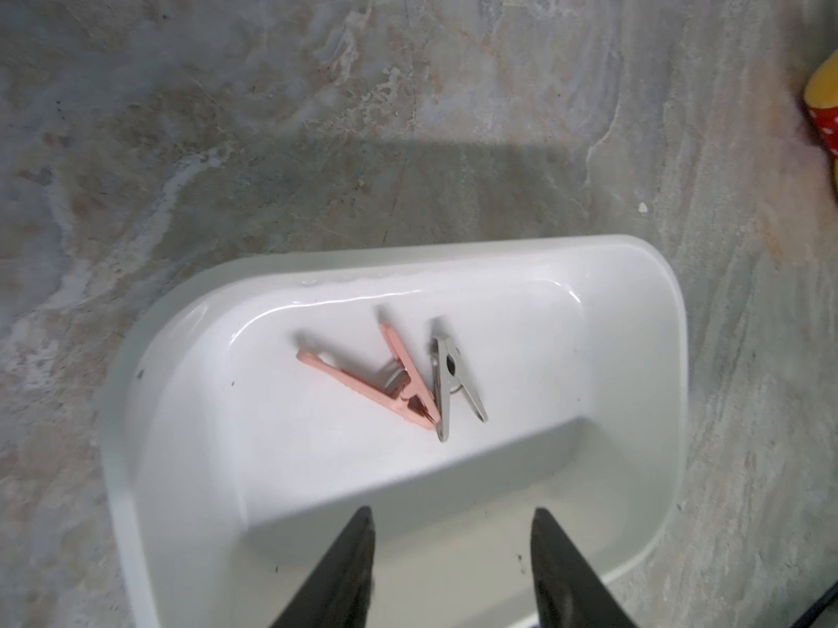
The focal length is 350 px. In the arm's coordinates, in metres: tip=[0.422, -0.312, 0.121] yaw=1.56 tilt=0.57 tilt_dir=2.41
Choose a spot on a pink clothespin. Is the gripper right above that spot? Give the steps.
Pink clothespin: at (394, 404)
Spot straight below the gripper: (378, 409)
Error right in the picture ≈ 0.006 m
Error up in the picture ≈ 0.004 m
Picture right, in the arm's axes = (cos(yaw), sin(yaw)) = (cos(1.56), sin(1.56)) = (0.011, 1.000)
Picture up, in the arm's axes = (-sin(yaw), cos(yaw)) = (-1.000, 0.011)
Move = error right * picture right + error up * picture up = 0.006 * (0.011, 1.000) + 0.004 * (-1.000, 0.011) = (-0.004, 0.006) m
Goal = tip + move = (0.422, -0.312) + (-0.004, 0.006) = (0.418, -0.306) m
Length of the move = sqrt((-0.004)^2 + 0.006^2) = 0.007 m
Lined up (within 0.02 m)? 0.007 < 0.02, so yes
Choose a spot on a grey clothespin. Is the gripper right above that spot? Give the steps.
Grey clothespin: at (455, 380)
Spot straight below the gripper: (378, 409)
Error right in the picture ≈ 0.043 m
Error up in the picture ≈ 0.012 m
Picture right, in the arm's axes = (cos(yaw), sin(yaw)) = (cos(1.56), sin(1.56)) = (0.011, 1.000)
Picture up, in the arm's axes = (-sin(yaw), cos(yaw)) = (-1.000, 0.011)
Move = error right * picture right + error up * picture up = 0.043 * (0.011, 1.000) + 0.012 * (-1.000, 0.011) = (-0.012, 0.043) m
Goal = tip + move = (0.422, -0.312) + (-0.012, 0.043) = (0.410, -0.269) m
Length of the move = sqrt((-0.012)^2 + 0.043^2) = 0.045 m
Lined up (within 0.02 m)? 0.045 >= 0.02, so no
